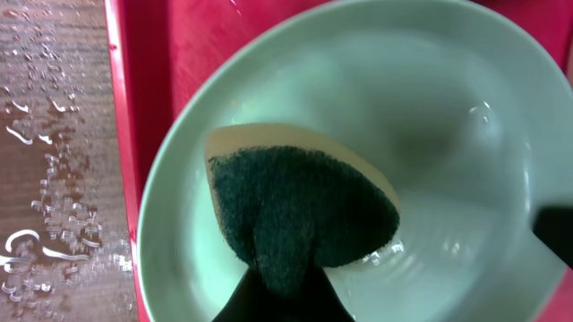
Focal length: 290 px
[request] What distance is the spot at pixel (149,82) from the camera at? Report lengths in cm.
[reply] 10
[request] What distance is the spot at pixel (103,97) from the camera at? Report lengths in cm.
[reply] 10
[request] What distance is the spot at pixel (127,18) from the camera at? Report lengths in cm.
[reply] 9
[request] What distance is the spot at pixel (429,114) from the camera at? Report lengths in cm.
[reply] 12
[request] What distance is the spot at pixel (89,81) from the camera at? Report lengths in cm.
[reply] 10
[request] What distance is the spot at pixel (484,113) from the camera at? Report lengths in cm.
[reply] 12
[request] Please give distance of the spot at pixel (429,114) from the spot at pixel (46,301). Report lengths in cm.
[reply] 18
